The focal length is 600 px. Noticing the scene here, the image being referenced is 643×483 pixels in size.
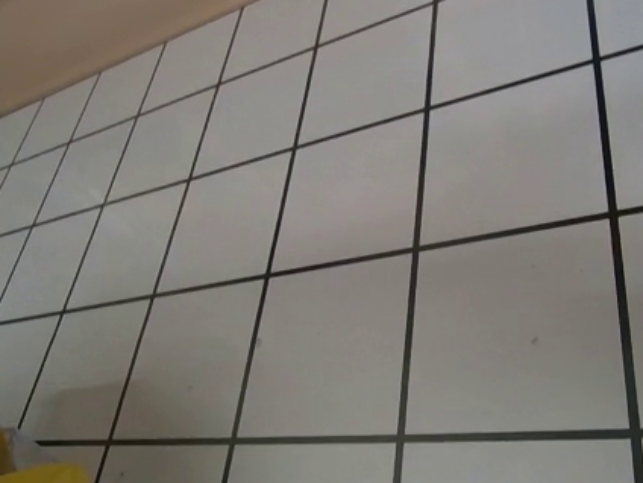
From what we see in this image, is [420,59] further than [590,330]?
Yes

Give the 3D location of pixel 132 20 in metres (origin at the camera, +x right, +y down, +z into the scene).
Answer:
(-0.197, -0.232, 0.658)

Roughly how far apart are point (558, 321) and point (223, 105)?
0.340 meters

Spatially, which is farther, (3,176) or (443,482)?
(3,176)

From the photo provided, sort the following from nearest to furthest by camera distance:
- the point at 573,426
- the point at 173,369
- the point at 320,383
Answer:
the point at 573,426 → the point at 320,383 → the point at 173,369

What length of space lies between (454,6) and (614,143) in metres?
0.172

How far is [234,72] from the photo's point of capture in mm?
518

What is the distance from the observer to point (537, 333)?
10.04 inches

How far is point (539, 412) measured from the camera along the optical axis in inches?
9.35

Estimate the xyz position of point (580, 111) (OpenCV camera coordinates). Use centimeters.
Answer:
(13.4, -6.7, 30.3)

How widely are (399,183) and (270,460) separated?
0.168 metres

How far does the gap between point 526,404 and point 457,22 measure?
0.260 m

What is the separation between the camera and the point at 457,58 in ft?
1.231

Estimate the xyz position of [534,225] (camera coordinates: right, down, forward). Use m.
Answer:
(0.103, -0.008, 0.284)

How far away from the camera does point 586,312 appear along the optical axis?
0.248 m

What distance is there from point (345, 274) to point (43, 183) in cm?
40.5

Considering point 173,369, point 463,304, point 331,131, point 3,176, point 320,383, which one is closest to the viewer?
point 463,304

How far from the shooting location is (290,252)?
0.368 metres

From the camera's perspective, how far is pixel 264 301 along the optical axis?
359 millimetres

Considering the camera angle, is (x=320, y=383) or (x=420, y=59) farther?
(x=420, y=59)

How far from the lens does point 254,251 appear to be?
388 mm

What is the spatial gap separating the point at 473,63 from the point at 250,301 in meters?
0.199

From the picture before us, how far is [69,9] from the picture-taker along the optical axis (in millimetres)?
661
